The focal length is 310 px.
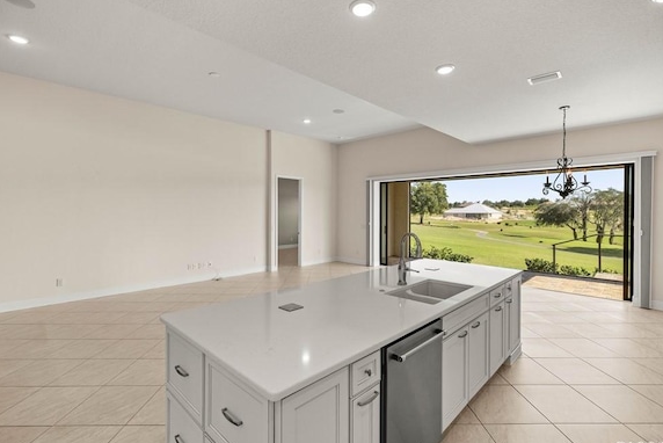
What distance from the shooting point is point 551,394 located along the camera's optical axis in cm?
232

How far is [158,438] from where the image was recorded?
1862mm

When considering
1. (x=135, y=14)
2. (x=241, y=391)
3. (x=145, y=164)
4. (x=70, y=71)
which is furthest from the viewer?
(x=145, y=164)

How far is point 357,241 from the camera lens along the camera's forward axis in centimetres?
756

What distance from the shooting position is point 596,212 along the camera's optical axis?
576 cm

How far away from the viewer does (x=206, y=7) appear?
1.82 meters

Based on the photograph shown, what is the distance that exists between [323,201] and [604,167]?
17.5 feet

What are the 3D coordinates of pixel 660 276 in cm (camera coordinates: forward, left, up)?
(425, -449, -75)

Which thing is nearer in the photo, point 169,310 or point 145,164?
point 169,310

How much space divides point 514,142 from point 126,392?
20.0 feet

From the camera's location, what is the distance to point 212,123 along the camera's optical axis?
5716 millimetres

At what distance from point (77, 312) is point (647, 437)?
551cm

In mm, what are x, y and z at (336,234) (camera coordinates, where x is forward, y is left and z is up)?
(8035, -135, -334)

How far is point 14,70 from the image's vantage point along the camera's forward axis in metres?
3.74

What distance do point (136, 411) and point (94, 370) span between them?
81cm

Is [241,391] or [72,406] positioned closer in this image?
[241,391]

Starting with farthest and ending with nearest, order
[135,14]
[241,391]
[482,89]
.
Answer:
[482,89], [135,14], [241,391]

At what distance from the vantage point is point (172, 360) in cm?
146

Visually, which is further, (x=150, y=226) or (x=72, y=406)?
(x=150, y=226)

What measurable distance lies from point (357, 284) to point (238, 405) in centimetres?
128

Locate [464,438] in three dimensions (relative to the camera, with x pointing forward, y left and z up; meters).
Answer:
(1.86, -0.78, -1.28)

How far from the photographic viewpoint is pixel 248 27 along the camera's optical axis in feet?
6.70

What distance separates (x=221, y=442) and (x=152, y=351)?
2236 mm
